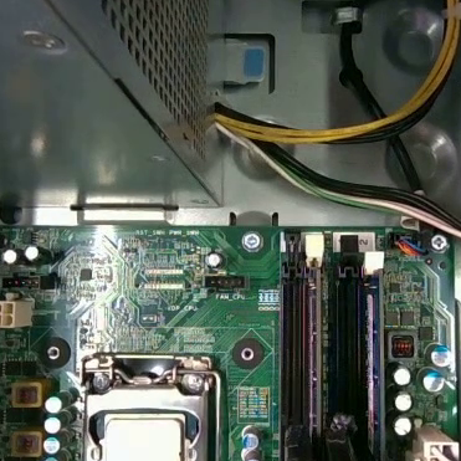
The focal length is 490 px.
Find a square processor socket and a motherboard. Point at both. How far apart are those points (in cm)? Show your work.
Square processor socket: at (143, 446), depth ≈ 18.3 cm
Motherboard: at (85, 369), depth ≈ 18.7 cm
Difference in the image plane ≈ 3.6 cm
Depth difference = 18.7 − 18.3 = 0.4 cm
Straight-line distance = √(difference in the image plane² + depth difference²) = √(3.6² + 0.4²) = 3.6 cm
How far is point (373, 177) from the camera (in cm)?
20.5
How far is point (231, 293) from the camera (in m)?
0.193
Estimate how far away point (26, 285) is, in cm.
18.4
